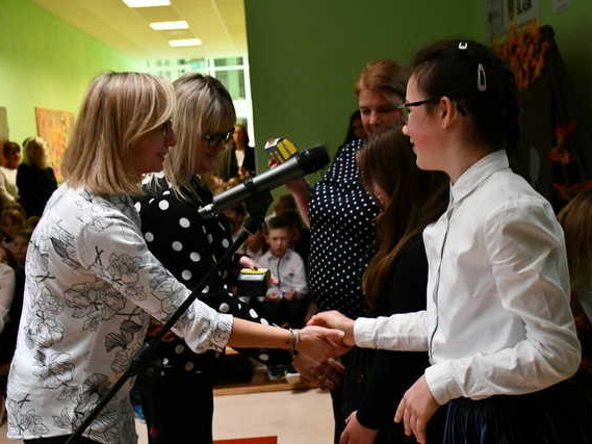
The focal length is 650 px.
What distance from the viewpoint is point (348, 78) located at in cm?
409

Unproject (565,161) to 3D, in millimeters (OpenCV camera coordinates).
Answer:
(997, -223, 2389)

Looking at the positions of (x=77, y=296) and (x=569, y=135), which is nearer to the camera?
(x=77, y=296)

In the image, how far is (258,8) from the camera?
4014 millimetres

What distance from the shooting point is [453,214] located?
45.4 inches

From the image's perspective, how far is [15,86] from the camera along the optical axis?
7.31m

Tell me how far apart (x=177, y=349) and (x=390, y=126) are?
779 millimetres

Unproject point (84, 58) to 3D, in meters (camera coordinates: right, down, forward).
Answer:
(-3.17, -2.45, 9.84)

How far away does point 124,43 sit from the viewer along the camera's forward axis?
10.5 m

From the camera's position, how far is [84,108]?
1344 millimetres

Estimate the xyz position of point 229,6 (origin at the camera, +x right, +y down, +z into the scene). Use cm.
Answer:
(-84, -272, 824)

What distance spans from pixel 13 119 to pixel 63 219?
6.64 m

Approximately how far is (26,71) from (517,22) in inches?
244

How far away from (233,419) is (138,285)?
252 cm

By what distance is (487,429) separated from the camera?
109cm

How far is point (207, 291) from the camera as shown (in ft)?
5.44

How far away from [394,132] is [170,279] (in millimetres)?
616

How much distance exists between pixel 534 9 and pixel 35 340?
2.68m

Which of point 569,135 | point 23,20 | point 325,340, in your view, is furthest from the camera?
point 23,20

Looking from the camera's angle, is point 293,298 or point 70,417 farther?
point 293,298

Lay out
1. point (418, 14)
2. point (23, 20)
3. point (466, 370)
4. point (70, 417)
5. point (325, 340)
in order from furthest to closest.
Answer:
point (23, 20), point (418, 14), point (325, 340), point (70, 417), point (466, 370)

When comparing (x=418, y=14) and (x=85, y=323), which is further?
(x=418, y=14)

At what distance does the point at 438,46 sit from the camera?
1.16 metres
